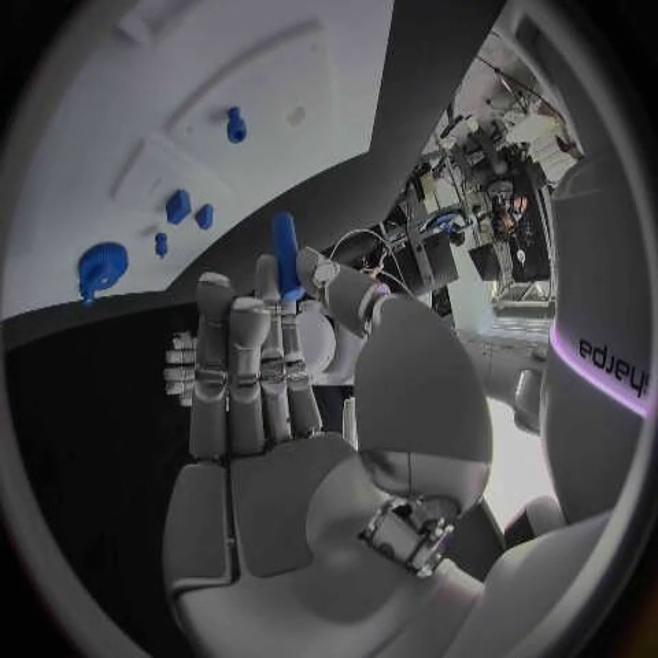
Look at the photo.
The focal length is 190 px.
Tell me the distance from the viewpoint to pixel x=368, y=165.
I'd estimate 23.6 cm.
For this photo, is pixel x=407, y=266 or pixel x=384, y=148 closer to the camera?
Pixel x=384, y=148, it seems.
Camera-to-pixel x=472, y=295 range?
I'd estimate 269.8 cm.
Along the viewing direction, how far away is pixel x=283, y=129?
Approximately 12.2 cm.
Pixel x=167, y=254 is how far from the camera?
Looks like 18.6 cm.
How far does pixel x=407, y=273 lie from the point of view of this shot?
110.8 cm.
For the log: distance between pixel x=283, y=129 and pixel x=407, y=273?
About 114.8 cm, straight-line.
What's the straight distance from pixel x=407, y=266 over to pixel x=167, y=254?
Estimated: 121.0 cm.
